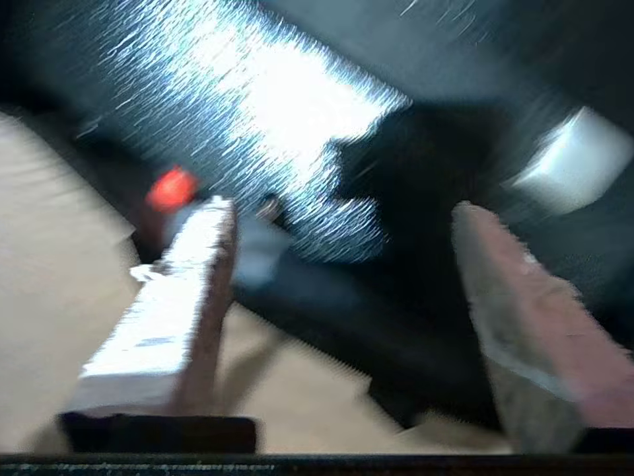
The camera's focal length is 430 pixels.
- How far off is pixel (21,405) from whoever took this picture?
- 38.9 cm from the camera.
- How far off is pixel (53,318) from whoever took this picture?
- 36.6 cm from the camera.
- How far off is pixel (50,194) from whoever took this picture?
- 34.2 cm from the camera.
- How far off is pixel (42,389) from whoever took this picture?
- 38.2 cm from the camera.
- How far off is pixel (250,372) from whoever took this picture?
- 35.5 cm from the camera.
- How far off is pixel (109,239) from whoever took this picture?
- 34.4 cm from the camera.
